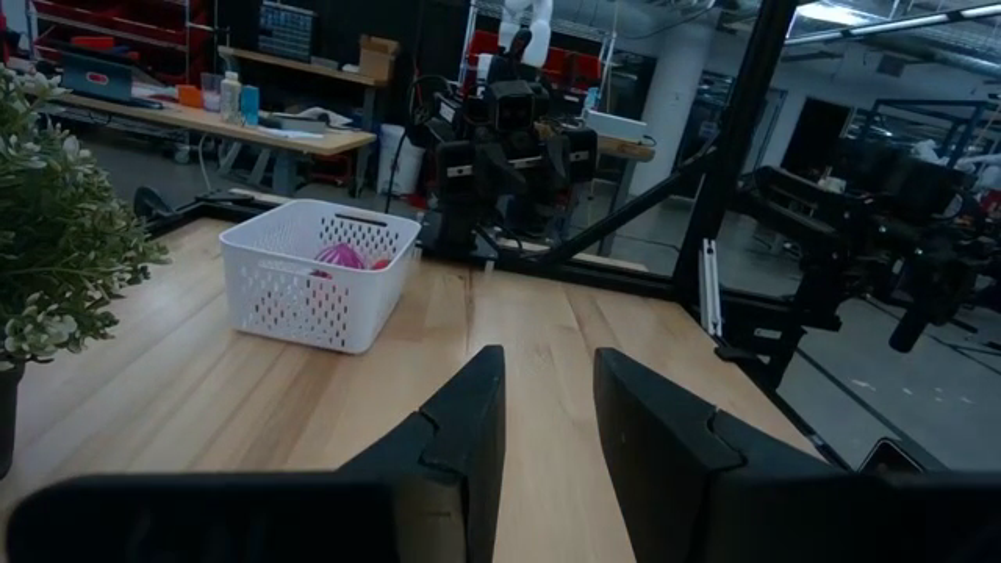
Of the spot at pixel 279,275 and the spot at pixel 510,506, the spot at pixel 279,275 is higher.
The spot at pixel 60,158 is 18 centimetres above the tabletop.
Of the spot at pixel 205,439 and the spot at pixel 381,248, the spot at pixel 381,248 is higher.
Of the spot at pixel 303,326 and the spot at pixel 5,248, the spot at pixel 303,326 is lower.
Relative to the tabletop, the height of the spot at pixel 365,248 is 4 centimetres.
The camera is 25 centimetres above the tabletop.
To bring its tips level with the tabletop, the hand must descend 20 centimetres.
